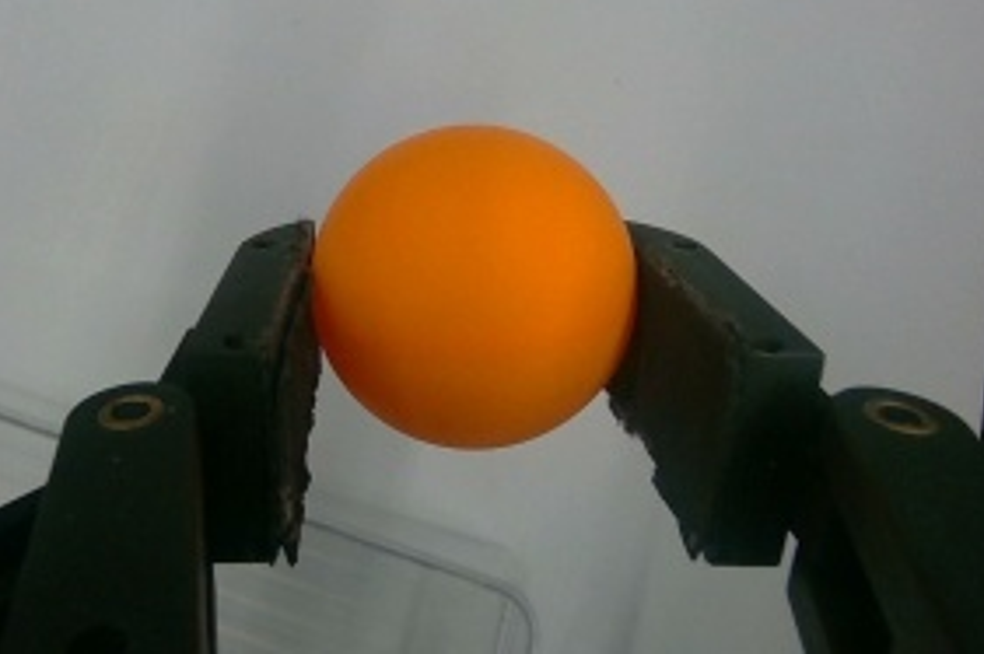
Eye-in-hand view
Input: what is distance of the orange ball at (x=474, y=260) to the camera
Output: Approx. 75 millimeters
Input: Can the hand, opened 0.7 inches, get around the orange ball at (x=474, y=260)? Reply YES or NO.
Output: NO
